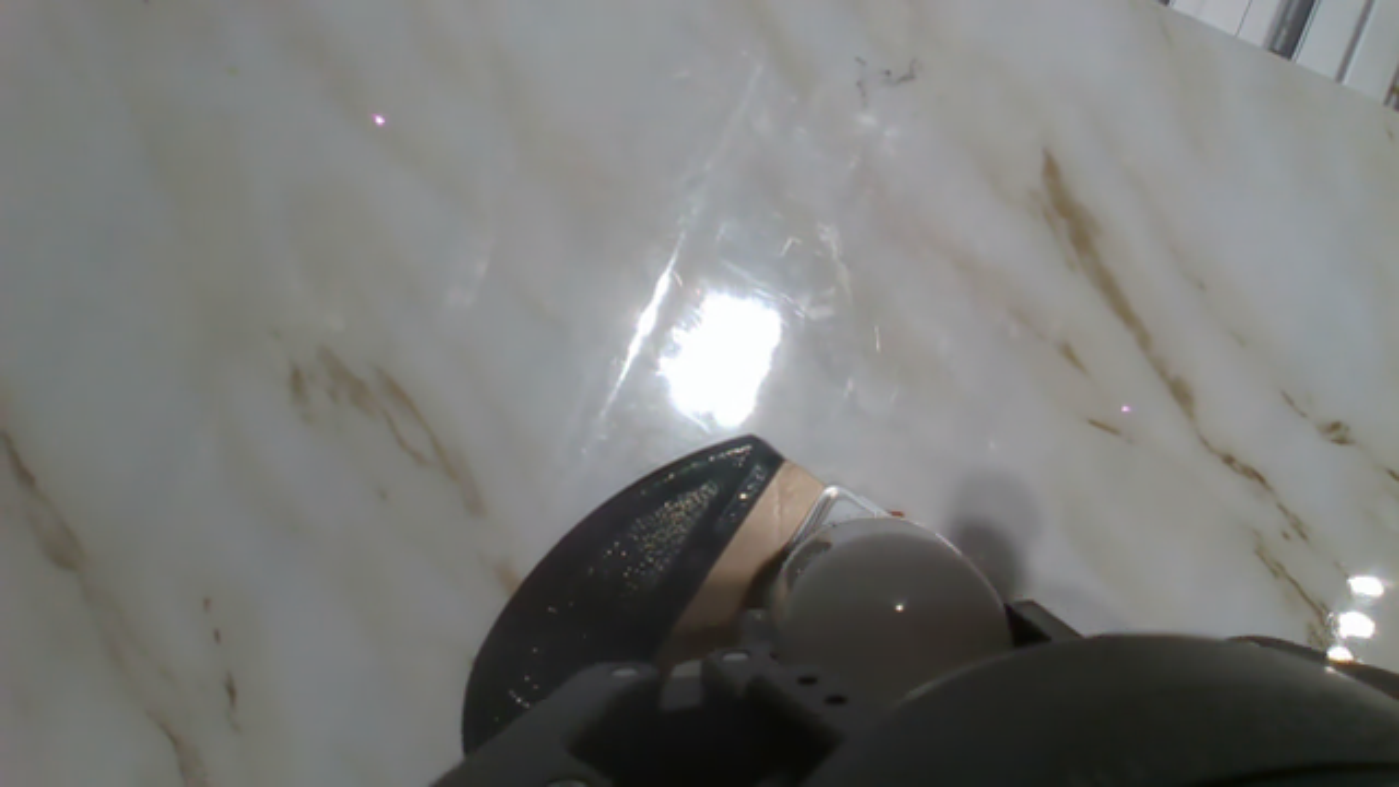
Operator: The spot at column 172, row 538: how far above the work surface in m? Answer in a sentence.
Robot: It's 0.000 meters up.
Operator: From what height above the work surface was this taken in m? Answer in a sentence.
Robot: It's 0.312 meters up.
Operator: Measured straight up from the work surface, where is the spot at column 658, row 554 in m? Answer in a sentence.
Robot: It's 0.026 meters up.
